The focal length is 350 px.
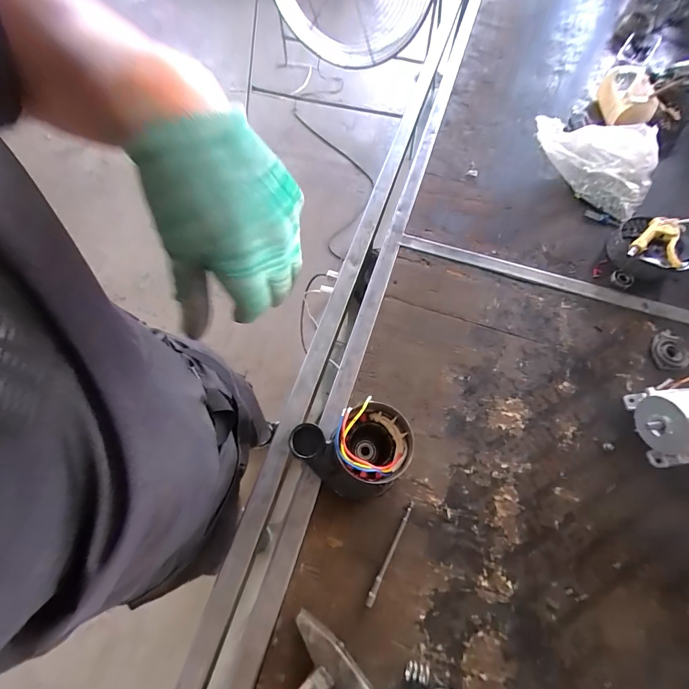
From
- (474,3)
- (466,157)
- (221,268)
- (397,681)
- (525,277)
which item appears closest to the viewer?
(221,268)

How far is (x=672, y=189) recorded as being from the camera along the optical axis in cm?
82.7

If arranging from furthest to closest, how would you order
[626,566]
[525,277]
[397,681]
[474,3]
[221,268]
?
[474,3] → [525,277] → [626,566] → [397,681] → [221,268]

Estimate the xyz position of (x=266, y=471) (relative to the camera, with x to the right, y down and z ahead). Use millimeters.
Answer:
(-125, 203, 566)

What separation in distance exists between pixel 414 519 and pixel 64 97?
60.1 cm

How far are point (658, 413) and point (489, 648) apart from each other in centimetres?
41.6

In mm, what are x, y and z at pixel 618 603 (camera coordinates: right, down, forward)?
(383, 363, 496)

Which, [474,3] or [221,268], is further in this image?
[474,3]

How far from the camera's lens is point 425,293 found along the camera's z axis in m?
0.700

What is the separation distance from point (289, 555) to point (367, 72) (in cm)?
222.6

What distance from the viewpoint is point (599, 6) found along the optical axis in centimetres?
113.5

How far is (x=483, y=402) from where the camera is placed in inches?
24.01

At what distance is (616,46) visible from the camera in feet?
3.257

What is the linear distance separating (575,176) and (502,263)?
0.314 metres

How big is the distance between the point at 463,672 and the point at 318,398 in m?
0.937

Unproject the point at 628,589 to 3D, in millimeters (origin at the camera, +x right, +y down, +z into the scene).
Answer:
(403, 347, 503)

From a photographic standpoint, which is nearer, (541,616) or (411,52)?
(541,616)

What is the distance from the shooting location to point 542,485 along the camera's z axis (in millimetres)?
559

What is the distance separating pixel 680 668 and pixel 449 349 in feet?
1.712

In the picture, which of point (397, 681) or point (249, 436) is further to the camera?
point (249, 436)

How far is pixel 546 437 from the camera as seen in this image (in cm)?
58.9

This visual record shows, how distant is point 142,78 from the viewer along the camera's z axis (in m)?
0.205

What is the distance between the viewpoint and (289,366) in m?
1.412
